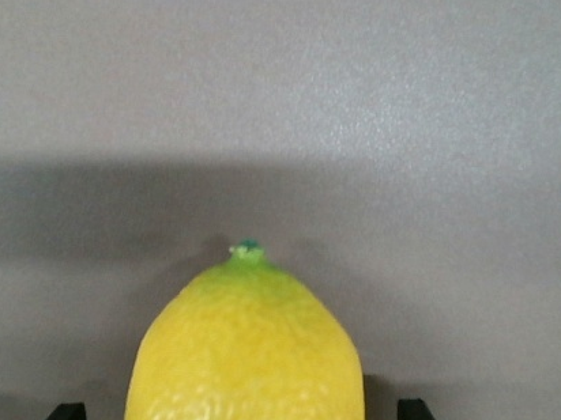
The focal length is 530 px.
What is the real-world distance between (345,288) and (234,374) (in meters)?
0.057

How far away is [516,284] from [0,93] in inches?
6.36

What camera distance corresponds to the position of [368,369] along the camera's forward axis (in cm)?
15.9

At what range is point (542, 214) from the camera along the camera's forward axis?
0.155 meters

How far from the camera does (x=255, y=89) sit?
0.151 meters

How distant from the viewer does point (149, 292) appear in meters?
0.156

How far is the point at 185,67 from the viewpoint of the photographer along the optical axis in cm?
15.1

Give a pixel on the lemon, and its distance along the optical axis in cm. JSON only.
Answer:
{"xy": [243, 390], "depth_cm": 10.7}

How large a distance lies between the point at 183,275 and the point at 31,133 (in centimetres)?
6.0

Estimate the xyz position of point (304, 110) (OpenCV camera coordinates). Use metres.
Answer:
(0.007, -0.028, 0.152)

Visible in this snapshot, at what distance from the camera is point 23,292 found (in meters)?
0.156

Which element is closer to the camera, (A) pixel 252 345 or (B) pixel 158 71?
(A) pixel 252 345

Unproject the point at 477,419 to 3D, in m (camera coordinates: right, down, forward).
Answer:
(0.061, 0.065, 0.161)

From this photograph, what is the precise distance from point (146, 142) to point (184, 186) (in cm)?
1.7

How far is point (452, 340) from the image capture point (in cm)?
15.8

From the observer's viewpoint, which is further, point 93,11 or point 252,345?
point 93,11

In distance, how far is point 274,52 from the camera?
0.150m
